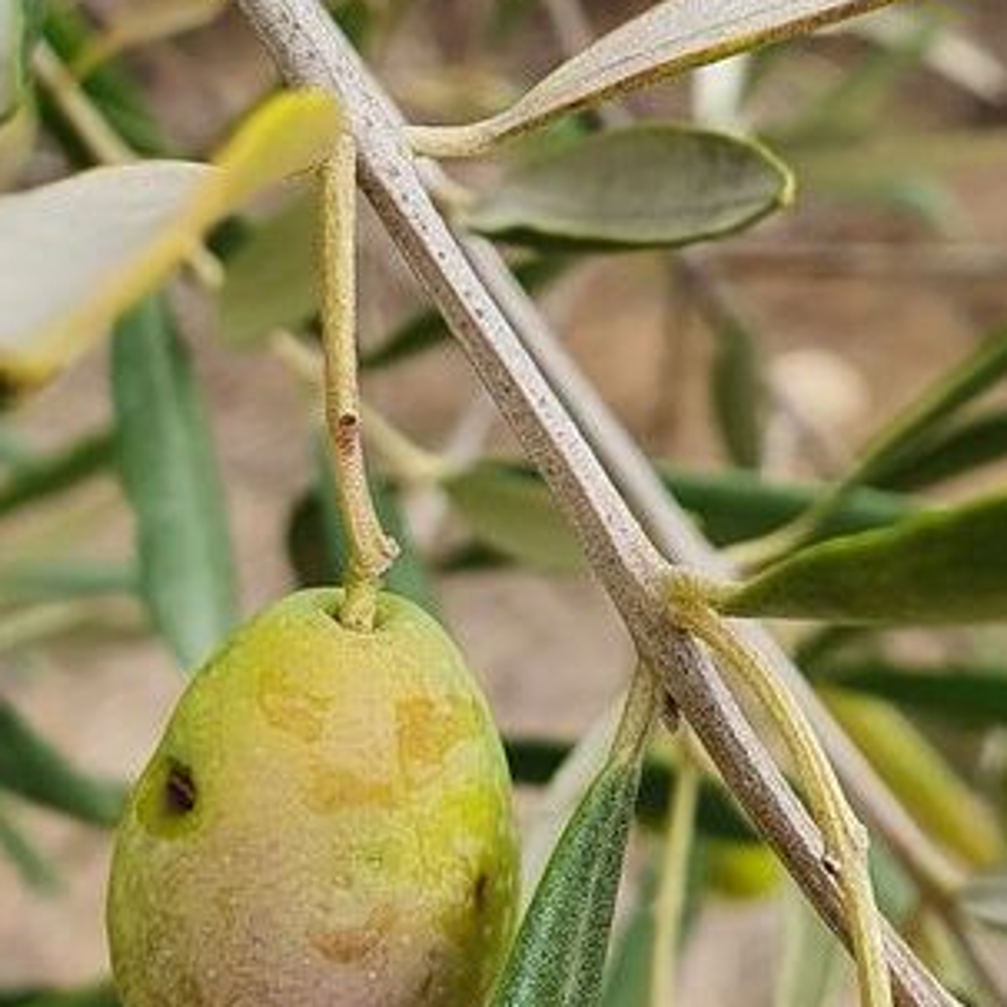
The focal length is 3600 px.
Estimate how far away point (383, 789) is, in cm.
17.5
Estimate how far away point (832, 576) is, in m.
0.184
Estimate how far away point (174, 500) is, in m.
0.292
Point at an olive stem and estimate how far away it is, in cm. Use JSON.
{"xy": [347, 387], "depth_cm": 17.5}
